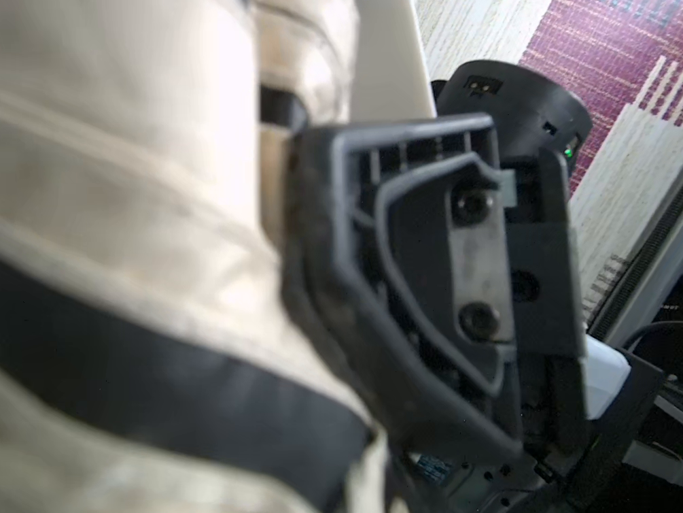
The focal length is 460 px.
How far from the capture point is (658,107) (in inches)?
25.16

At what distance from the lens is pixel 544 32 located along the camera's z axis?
601mm

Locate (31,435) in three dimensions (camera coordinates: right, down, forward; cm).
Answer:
(-3.1, 1.7, 4.1)

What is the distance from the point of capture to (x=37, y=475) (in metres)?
0.04

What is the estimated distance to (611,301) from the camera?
2.276ft

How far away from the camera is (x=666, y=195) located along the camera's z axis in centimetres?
66.9

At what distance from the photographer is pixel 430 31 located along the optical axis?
586 millimetres

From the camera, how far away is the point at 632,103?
2.081ft

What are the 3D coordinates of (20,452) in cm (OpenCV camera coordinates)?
(-3.2, 1.9, 4.1)

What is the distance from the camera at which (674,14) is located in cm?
61.1

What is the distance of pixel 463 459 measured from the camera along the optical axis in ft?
0.35
